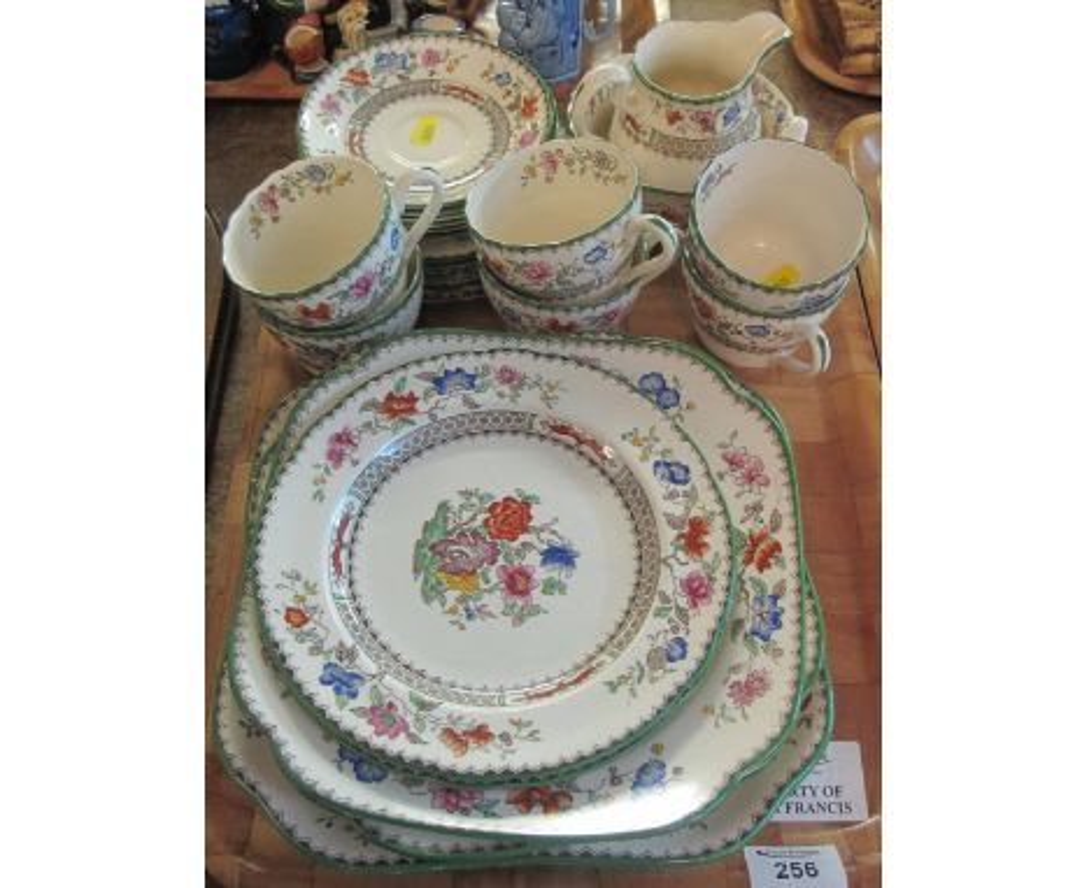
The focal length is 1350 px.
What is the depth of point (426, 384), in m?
0.57
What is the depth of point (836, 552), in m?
0.58
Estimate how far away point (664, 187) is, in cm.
63.1
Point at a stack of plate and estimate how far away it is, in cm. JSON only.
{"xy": [524, 610], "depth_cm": 53.8}
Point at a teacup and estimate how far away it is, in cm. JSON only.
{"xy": [324, 238], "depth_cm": 61.2}
